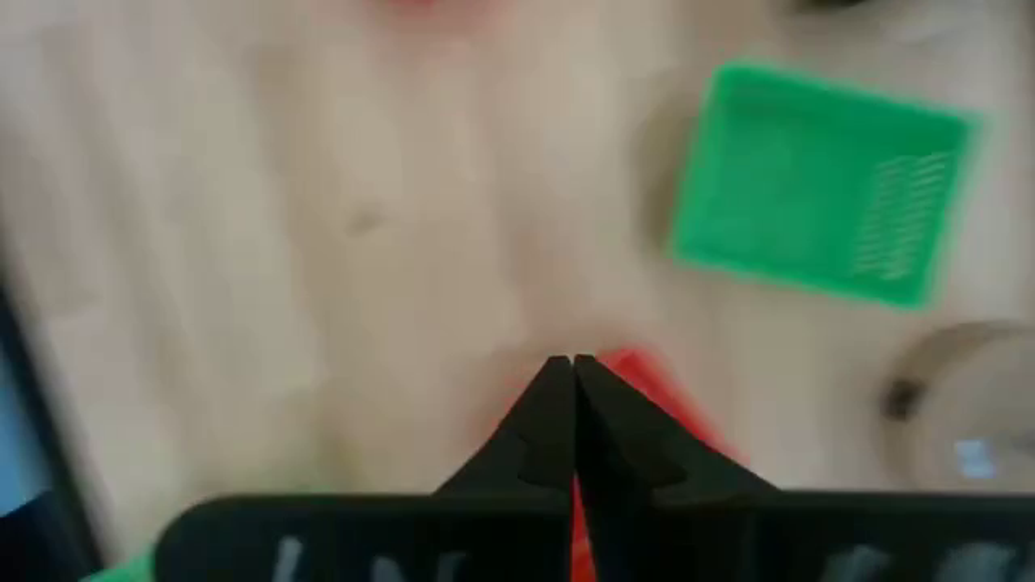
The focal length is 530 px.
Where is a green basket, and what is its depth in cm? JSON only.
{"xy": [825, 167], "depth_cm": 34.6}
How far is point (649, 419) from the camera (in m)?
0.075
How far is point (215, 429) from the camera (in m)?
0.376
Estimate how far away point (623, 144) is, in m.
0.349
